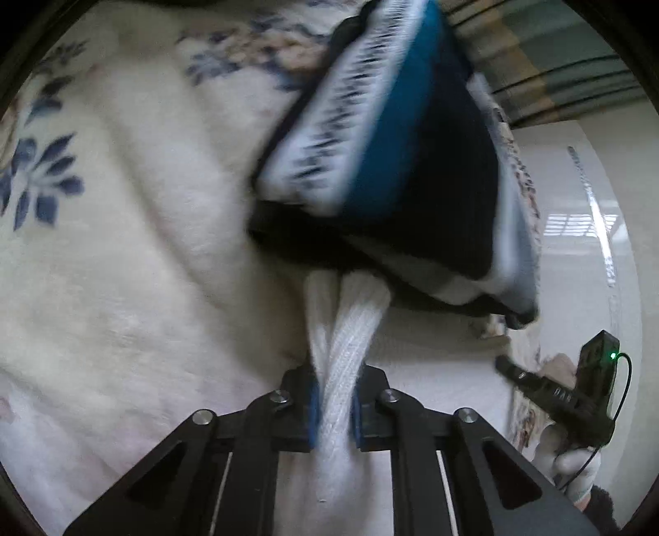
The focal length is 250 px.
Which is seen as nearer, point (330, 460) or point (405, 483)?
point (405, 483)

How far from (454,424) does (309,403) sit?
0.165 ft

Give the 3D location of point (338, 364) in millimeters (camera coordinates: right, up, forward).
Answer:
(3, -32, 91)

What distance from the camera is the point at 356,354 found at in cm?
9.4

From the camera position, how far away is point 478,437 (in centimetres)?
5.5

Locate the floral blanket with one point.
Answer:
[124,268]

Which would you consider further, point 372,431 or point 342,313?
point 342,313

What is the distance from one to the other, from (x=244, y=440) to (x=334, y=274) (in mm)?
75

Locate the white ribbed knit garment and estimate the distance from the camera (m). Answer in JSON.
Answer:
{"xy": [350, 342], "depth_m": 0.095}

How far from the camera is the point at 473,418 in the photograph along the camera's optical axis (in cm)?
6.4

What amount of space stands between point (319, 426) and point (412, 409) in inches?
1.29

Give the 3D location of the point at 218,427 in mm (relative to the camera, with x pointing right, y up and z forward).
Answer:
(-36, -47, 65)

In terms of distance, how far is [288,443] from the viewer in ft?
0.215

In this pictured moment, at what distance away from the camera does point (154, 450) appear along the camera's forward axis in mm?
47

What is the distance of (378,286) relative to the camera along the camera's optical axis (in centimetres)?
10.7

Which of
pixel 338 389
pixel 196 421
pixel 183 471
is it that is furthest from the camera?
pixel 338 389

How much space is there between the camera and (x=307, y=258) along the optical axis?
4.50 inches

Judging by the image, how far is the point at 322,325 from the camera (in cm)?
10.1
